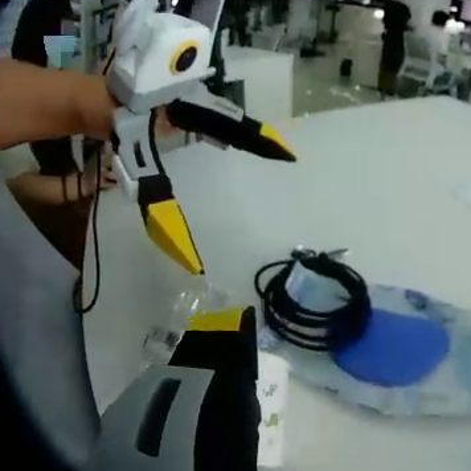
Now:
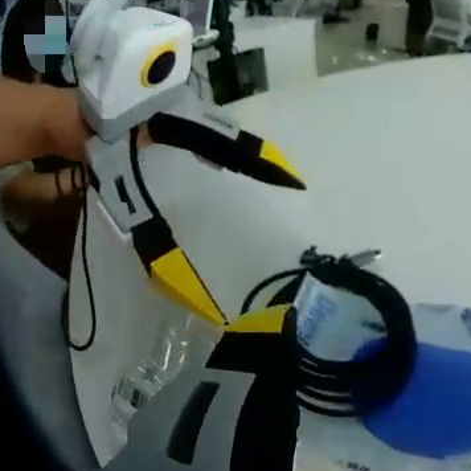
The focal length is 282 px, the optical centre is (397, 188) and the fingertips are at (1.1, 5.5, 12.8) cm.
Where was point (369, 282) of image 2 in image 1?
[340, 269]
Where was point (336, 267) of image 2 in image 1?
[317, 260]
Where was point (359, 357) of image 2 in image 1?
[332, 316]
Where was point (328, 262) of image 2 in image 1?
[311, 256]
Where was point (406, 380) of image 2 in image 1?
[364, 331]
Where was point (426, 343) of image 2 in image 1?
[378, 309]
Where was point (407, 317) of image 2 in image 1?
[364, 292]
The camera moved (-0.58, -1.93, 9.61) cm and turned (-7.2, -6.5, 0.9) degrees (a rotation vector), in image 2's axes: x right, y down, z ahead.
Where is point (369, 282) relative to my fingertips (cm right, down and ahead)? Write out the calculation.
Match in image 1: (340, 269)
Lens distortion: small
Without the rotation = (340, 269) rotated by (7.2, 6.5, -0.9) degrees = (375, 231)
Shift in y = 231 - 282 = -51 px
Pixels from centre = 231 - 188 = 43 px
Depth = (focal length × move down - pixels from centre × move ahead) / shift = (282 × (-1.93) - 43 × 9.61) / (-51) = (-544.26 - 413.23) / (-51) = -957.49 / (-51) = 18.8 cm
Right of the camera ≈ -1.9 cm
Down from the camera ≈ 6.6 cm
From the fingertips = (right, down, depth) - fingertips = (-1.9, 6.6, 18.8) - (1.1, 5.5, 12.8) = (-3.0, 1.1, 6.0) cm
Would closing now pinch that exact spot? no
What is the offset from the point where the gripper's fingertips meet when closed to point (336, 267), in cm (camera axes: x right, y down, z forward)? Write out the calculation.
Match in image 1: (317, 260)
Lens distortion: small
Without the rotation = (317, 260) rotated by (7.2, 6.5, -0.9) degrees = (353, 223)
Shift in y = 223 - 267 = -44 px
Pixels from centre = 223 - 188 = 35 px
Depth = (focal length × move down - pixels from centre × move ahead) / shift = (282 × (-1.93) - 35 × 9.61) / (-44) = (-544.26 - 336.35) / (-44) = -880.61 / (-44) = 20.0 cm
Right of the camera ≈ -4.5 cm
Down from the camera ≈ 5.9 cm
From the fingertips = (right, down, depth) - fingertips = (-4.5, 5.9, 20.0) - (1.1, 5.5, 12.8) = (-5.6, 0.4, 7.2) cm
Would closing now pinch that exact spot? no
